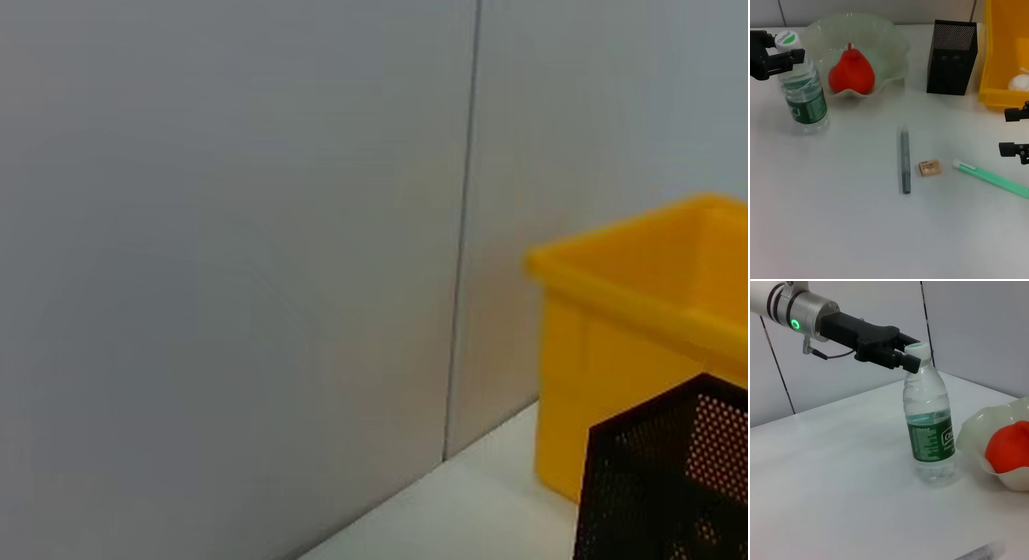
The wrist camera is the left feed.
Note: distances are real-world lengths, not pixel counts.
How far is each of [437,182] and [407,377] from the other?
0.090 metres

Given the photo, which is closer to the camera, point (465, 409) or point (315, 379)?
point (315, 379)

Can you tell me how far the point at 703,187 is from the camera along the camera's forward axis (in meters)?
0.796

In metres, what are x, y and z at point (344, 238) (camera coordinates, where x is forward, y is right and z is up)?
(0.499, -0.012, 0.016)

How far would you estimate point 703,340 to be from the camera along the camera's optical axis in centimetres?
48.8

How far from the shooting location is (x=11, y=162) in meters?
0.360

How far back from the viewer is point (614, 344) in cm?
52.8

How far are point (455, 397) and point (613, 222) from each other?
15.5 cm

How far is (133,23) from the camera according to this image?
382 millimetres

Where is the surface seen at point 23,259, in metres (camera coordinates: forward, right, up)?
(0.374, -0.104, 0.006)

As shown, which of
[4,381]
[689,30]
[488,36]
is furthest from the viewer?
[689,30]

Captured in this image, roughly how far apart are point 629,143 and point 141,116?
1.170 feet

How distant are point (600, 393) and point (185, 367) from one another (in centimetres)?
19.3

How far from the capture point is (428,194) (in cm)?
53.9

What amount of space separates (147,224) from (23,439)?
7.9 cm

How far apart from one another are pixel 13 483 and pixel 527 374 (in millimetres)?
330

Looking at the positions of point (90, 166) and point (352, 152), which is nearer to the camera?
point (90, 166)

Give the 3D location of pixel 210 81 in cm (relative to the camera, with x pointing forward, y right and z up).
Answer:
(41.5, -5.4, 6.5)

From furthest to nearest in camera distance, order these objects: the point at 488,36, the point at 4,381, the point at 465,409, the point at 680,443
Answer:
the point at 465,409 > the point at 488,36 > the point at 680,443 > the point at 4,381

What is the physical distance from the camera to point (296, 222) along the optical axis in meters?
0.472

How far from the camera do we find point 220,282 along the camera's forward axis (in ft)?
1.465

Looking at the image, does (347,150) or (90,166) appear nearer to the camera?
(90,166)

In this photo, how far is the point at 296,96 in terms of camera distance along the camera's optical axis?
1.482 ft
